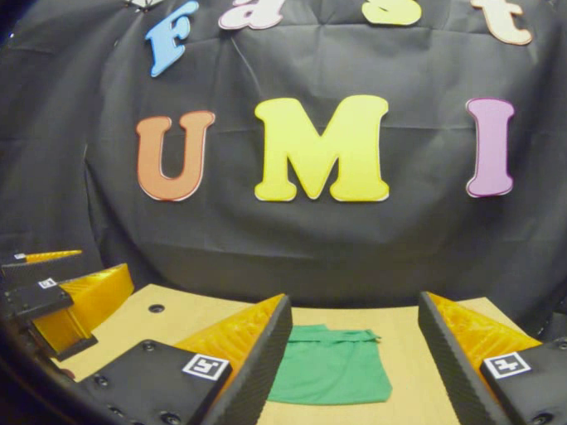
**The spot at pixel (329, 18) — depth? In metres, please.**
0.587 m.

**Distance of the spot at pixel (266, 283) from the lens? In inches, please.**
29.5 in.

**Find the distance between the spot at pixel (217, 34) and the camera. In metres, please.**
0.673 m.

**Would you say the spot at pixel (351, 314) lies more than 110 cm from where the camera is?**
No.

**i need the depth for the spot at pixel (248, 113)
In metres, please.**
0.699 m.

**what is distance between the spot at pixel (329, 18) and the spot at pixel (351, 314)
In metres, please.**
0.976 m.

